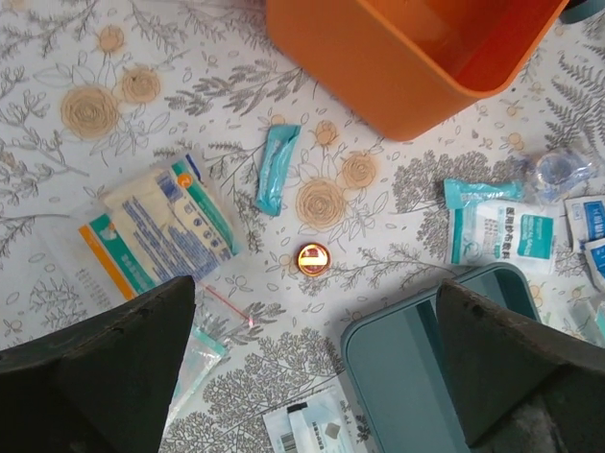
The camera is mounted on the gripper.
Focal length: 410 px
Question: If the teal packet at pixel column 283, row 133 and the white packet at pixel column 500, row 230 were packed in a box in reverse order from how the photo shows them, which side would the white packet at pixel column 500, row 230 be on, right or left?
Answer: Left.

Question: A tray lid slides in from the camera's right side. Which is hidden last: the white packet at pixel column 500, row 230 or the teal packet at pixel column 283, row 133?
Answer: The teal packet.

